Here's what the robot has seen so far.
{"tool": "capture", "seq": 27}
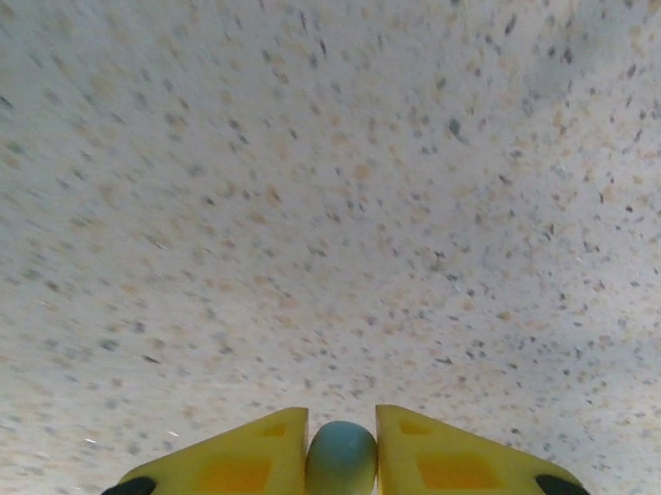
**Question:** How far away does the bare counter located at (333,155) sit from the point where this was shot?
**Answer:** 0.118 m

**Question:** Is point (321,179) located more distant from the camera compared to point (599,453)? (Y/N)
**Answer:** N

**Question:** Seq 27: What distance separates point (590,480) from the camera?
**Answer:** 0.153 m

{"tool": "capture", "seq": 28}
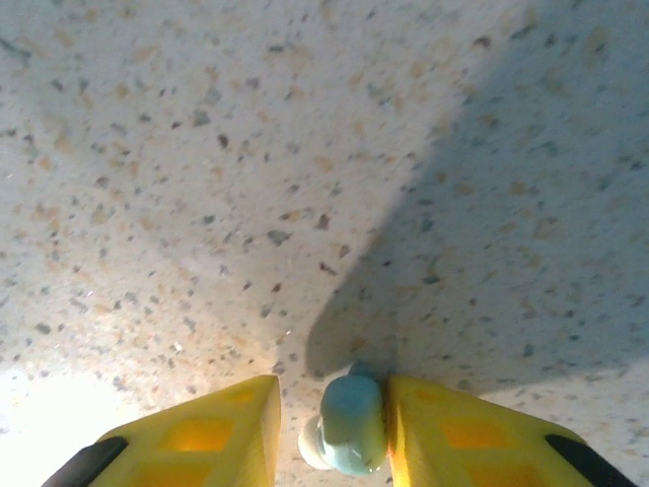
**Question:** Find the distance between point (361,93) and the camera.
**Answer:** 0.067 m

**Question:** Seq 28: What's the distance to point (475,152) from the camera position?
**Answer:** 0.068 m

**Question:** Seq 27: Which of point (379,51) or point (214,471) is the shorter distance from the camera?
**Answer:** point (214,471)

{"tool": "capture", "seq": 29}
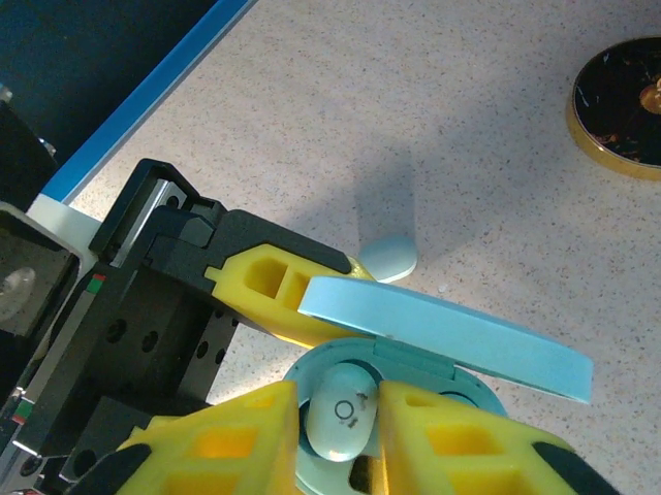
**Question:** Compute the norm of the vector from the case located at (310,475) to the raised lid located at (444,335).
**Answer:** 0.049 m

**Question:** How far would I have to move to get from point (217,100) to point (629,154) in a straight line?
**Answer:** 0.477 m

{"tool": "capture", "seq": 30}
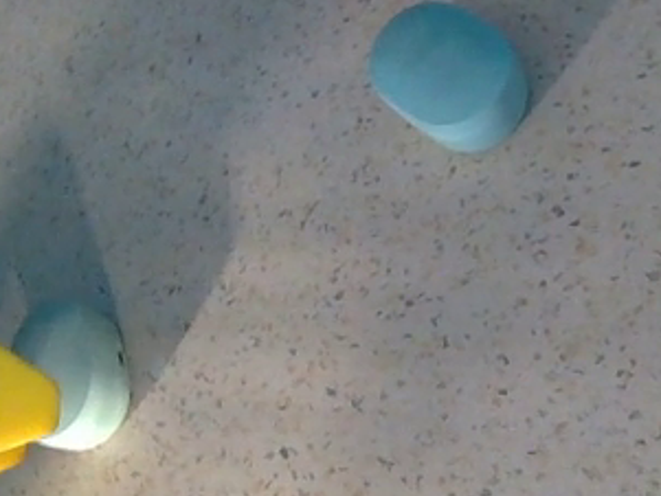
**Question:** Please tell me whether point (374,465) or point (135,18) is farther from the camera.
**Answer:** point (135,18)

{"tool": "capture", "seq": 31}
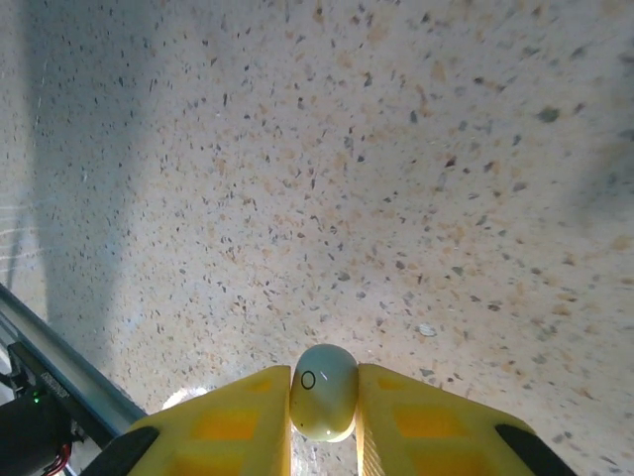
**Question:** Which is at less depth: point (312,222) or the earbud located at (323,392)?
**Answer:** the earbud located at (323,392)

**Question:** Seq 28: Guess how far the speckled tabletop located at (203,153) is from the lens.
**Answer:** 0.076 m

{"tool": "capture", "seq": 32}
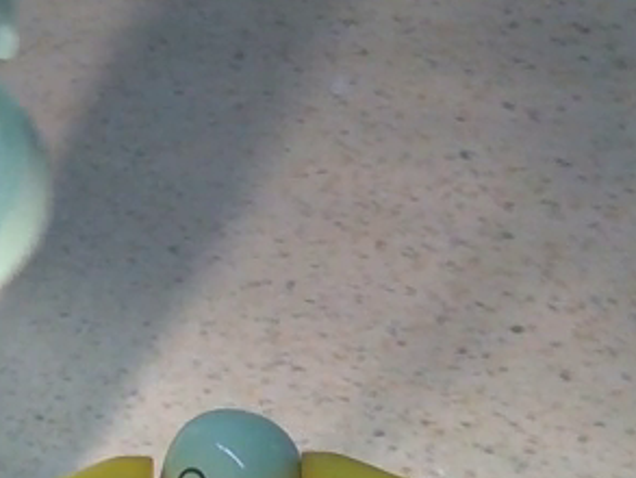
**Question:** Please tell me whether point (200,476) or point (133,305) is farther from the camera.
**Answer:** point (133,305)

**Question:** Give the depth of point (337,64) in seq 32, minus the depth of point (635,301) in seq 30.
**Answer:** 0.153 m

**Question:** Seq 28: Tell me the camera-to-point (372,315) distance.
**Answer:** 0.085 m

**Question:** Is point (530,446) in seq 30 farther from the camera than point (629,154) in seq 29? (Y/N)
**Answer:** N

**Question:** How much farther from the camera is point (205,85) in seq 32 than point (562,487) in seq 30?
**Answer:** 0.202 m

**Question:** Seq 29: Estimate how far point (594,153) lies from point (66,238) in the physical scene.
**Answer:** 0.444 m

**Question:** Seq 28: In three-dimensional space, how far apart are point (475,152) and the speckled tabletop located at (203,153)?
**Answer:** 0.050 m

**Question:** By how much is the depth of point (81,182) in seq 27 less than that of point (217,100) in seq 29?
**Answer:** 0.429 m

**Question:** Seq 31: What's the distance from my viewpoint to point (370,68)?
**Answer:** 0.105 m

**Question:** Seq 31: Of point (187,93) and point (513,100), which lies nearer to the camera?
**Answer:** point (513,100)

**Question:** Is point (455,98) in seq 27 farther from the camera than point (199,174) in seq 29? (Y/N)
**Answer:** N

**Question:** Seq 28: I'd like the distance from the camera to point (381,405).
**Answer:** 0.088 m

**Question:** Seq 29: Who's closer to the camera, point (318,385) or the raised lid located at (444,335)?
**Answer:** the raised lid located at (444,335)

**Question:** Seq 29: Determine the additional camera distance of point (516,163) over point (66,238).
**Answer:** 0.308 m

